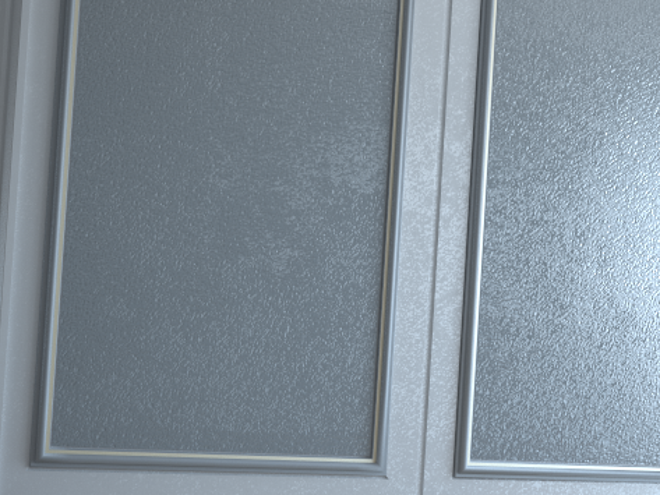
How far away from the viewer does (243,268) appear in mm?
2778

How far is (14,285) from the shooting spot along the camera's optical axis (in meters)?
2.59

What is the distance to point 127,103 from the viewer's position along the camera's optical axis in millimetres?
2704

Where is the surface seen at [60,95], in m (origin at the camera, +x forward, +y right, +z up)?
(2.64, -0.57, 0.32)

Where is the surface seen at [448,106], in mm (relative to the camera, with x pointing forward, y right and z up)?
(2999, 285, 336)

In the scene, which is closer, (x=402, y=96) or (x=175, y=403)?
(x=175, y=403)

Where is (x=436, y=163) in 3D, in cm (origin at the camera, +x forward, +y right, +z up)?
(298, 25, 20)

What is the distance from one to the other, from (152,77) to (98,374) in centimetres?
66

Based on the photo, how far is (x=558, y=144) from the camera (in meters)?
3.11

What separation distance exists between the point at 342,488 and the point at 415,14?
1.13 meters

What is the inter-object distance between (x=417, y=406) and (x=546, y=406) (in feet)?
1.17

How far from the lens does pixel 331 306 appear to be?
2.85 m

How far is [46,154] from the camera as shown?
8.63 feet

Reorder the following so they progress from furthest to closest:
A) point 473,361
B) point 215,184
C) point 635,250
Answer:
point 635,250 > point 473,361 > point 215,184

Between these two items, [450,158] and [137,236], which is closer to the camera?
[137,236]

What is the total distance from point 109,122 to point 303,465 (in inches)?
34.3

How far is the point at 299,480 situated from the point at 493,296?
0.66 metres

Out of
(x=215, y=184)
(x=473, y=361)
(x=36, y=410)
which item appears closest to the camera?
(x=36, y=410)

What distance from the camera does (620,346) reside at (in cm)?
314

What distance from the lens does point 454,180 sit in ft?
9.82

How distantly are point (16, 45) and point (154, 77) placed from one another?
30 cm

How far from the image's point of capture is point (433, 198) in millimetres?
2974
